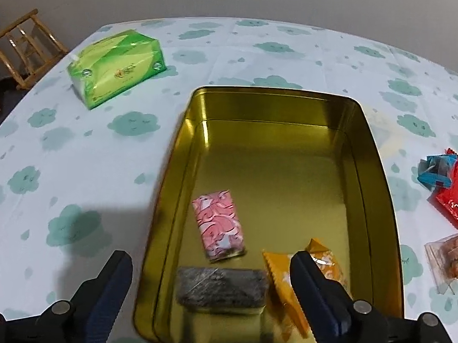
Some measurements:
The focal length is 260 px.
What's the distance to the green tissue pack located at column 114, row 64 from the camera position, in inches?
Its depth is about 12.6 in.
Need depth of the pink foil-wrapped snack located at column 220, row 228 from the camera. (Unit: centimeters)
Estimated at 19.2 cm.
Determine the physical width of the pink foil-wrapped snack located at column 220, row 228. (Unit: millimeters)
Probably around 30 mm.
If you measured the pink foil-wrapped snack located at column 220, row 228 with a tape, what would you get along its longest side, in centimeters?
It comes to about 5.2 cm.
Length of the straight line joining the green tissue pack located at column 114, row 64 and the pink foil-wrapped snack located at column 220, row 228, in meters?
Looks like 0.278 m.
